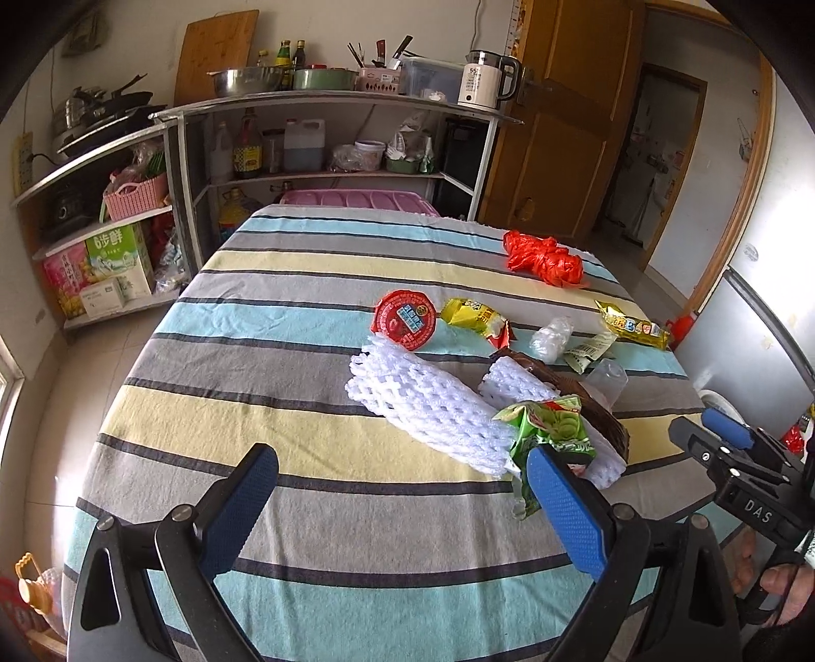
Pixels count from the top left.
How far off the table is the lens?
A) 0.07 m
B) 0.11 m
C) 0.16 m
C)

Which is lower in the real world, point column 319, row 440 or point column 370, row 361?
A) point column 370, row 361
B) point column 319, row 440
B)

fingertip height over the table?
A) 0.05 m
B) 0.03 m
A)

